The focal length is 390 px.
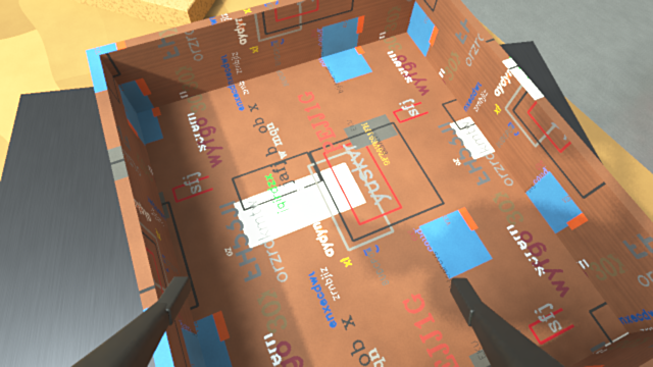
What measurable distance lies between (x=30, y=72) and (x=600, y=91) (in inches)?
68.06

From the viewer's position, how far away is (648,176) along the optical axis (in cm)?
29.6

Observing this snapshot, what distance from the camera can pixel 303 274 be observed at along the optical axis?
0.250 meters

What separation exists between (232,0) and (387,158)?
220 millimetres

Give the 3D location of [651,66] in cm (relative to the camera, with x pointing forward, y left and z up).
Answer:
(153.3, -127.4, 45.8)

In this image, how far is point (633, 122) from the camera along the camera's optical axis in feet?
4.600

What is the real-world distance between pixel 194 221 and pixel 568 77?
1.648 meters

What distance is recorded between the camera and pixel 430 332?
0.236 metres

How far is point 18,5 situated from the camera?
0.359 meters

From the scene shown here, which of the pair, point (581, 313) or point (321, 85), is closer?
point (581, 313)

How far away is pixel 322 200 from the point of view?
0.275m

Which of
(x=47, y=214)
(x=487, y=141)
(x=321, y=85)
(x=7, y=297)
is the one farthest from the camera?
(x=321, y=85)

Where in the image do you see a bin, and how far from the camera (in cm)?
[363, 192], 27.9 cm

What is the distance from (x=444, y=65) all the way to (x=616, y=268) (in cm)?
18.7

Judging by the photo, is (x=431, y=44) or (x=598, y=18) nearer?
(x=431, y=44)

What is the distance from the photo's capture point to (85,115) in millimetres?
305

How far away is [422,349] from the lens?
232 mm

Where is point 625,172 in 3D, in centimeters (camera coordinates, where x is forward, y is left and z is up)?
(29.7, -22.8, 0.8)
